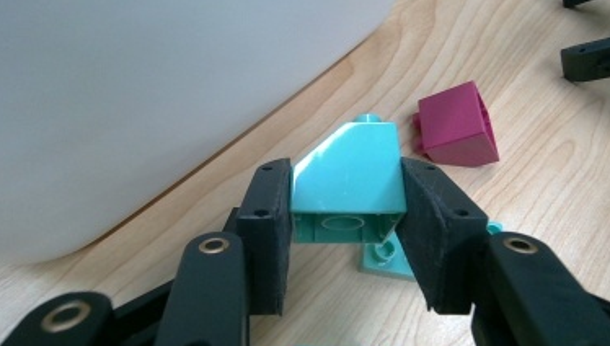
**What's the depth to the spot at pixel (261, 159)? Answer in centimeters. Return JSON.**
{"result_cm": 17.6}

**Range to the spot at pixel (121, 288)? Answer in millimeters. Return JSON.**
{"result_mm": 143}

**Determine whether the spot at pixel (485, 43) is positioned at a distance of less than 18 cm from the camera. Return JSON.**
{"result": false}

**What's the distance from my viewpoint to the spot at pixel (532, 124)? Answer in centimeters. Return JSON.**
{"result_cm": 20.4}

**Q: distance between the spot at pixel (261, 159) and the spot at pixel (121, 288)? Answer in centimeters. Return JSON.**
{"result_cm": 8.1}

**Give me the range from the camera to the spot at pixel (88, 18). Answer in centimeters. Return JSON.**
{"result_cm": 7.5}

